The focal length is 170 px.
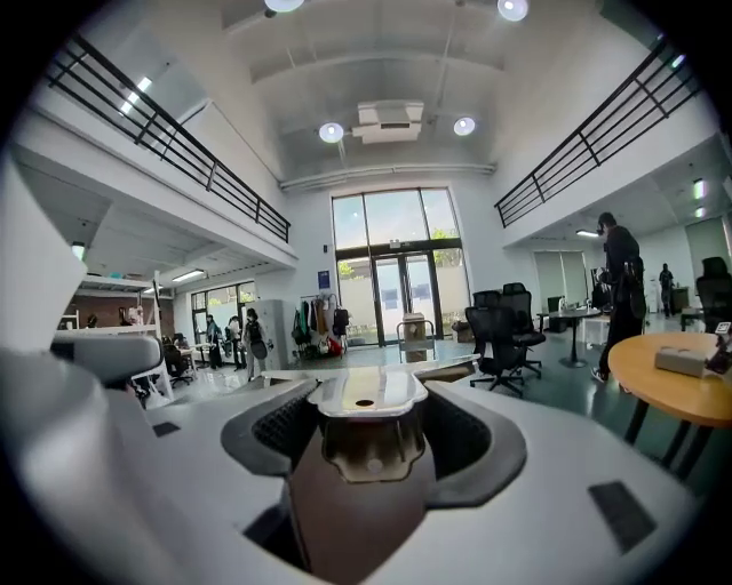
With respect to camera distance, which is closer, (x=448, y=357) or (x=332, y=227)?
(x=448, y=357)

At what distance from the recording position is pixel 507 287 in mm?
2012

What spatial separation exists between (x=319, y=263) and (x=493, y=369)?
401.1 centimetres

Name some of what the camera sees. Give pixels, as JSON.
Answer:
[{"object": "clip", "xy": [370, 421]}]

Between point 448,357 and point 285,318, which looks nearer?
point 448,357

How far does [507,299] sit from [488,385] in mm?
1164

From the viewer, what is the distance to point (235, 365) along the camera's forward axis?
150.38 inches

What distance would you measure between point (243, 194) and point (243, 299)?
9.871ft

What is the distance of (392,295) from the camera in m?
4.348

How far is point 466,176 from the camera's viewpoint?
409.7 cm

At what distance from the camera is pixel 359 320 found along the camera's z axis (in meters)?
4.344

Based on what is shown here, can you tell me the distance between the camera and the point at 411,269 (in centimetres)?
436.5

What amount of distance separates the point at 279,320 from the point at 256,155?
3952mm

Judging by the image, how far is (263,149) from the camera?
9.310ft

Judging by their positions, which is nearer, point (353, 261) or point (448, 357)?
point (448, 357)

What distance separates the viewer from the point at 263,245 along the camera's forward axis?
2.864m

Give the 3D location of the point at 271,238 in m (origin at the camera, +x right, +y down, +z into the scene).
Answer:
(-1.962, -1.143, 3.050)

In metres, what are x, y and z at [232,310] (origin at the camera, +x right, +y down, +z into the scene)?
(-4.044, 0.433, 4.254)
